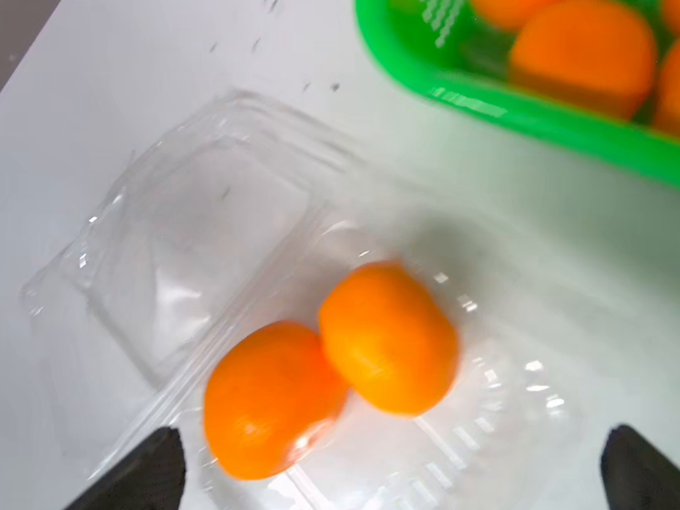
Input: Compute the lateral displacement of the oranges at [271, 400] from the center of the fingertips. Answer in centimetres.
Output: 5.8 cm to the left
Input: How much approach distance remains between the fingertips and the oranges at [271, 400] in centimetres?
Output: ~7.9 cm
